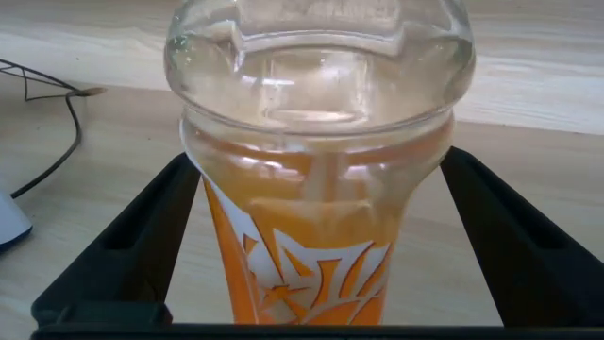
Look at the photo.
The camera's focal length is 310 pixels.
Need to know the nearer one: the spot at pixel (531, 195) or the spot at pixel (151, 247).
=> the spot at pixel (151, 247)
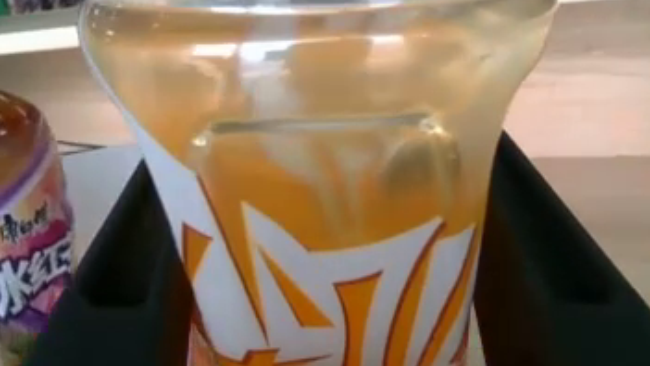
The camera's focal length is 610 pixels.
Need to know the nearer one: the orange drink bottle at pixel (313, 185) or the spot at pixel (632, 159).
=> the orange drink bottle at pixel (313, 185)
